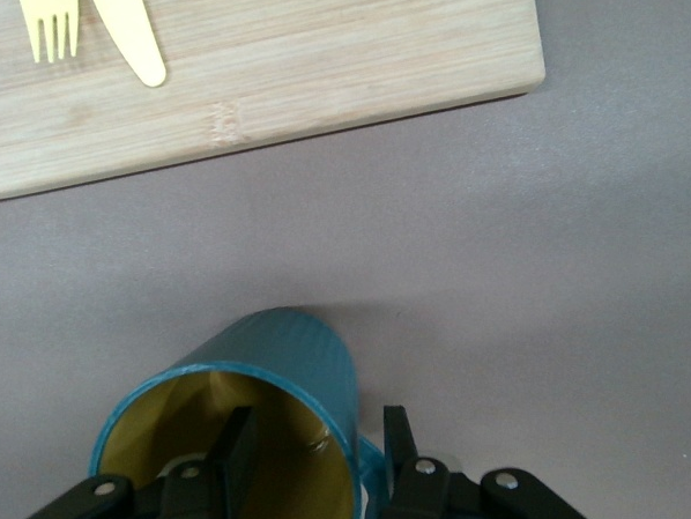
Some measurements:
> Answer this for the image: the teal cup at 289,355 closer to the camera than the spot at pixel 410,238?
yes
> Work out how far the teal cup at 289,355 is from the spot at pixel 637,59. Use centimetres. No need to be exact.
About 20 cm.
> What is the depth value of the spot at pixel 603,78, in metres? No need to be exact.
The depth is 0.21 m.
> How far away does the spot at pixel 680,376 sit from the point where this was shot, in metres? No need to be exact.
Somewhere near 0.21 m.
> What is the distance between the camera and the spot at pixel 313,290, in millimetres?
Roughly 220 mm from the viewpoint.
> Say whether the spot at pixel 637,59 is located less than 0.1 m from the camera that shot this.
no
